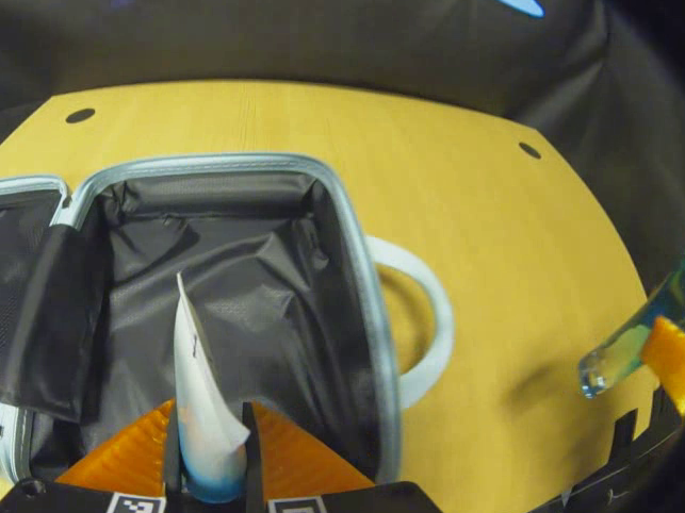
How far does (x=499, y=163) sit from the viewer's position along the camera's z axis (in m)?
0.54

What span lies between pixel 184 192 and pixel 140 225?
6.0cm

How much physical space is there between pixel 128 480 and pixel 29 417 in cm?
13.8

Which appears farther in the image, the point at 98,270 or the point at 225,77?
the point at 225,77

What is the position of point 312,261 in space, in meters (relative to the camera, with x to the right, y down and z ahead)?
(-0.026, 0.005, 0.294)

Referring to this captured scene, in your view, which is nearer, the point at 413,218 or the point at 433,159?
the point at 413,218

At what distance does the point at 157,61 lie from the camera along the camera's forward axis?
455mm

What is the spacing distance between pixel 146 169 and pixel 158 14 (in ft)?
1.31

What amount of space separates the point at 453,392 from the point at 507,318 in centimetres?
11.8

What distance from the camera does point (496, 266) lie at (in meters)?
0.38

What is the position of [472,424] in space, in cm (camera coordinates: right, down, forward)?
(13.0, 15.8, 25.4)

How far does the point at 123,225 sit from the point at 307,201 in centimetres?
18.0

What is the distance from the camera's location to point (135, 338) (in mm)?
215

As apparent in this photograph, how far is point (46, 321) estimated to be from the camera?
14.9cm

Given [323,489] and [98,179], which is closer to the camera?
[323,489]

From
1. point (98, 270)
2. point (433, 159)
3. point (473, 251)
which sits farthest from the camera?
point (433, 159)

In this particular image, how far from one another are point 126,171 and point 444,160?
0.44 metres

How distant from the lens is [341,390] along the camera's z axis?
8.69 inches

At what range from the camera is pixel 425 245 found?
1.211 feet

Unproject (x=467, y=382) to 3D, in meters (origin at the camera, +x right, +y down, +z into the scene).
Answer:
(0.123, 0.122, 0.278)

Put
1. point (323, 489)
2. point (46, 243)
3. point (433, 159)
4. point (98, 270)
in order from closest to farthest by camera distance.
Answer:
point (323, 489)
point (46, 243)
point (98, 270)
point (433, 159)

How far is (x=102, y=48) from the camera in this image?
0.39m

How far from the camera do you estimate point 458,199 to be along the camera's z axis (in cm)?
43.8
